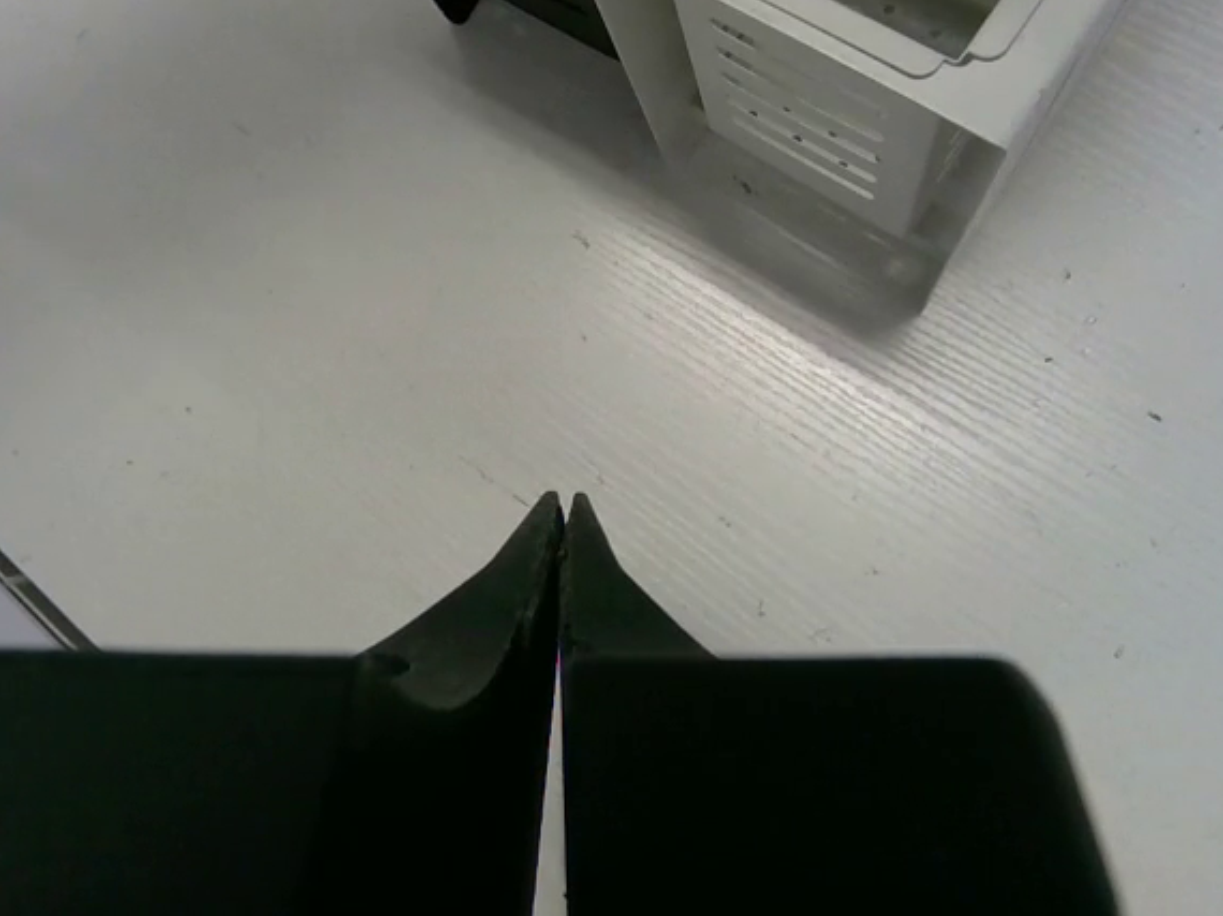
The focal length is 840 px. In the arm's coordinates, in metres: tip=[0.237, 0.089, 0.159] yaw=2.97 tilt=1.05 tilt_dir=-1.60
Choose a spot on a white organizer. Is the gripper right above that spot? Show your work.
White organizer: pixel (852, 56)
Where the gripper would land: (679, 526)
Error right in the image ≈ 0.054 m
Error up in the image ≈ 0.089 m
Image right, in the arm's axes = (cos(yaw), sin(yaw)) = (cos(2.97), sin(2.97)) = (-0.985, 0.171)
Image up, in the arm's axes = (-sin(yaw), cos(yaw)) = (-0.171, -0.985)
Move = error right × image right + error up × image up = 0.054 × (-0.985, 0.171) + 0.089 × (-0.171, -0.985) = (-0.068, -0.078) m
Goal = tip + move = (0.237, 0.089) + (-0.068, -0.078) = (0.169, 0.011) m
Length of the move = √((-0.068)² + (-0.078)²) = 0.103 m
Lined up (within 0.02 m)? 0.103 ≥ 0.02, so no
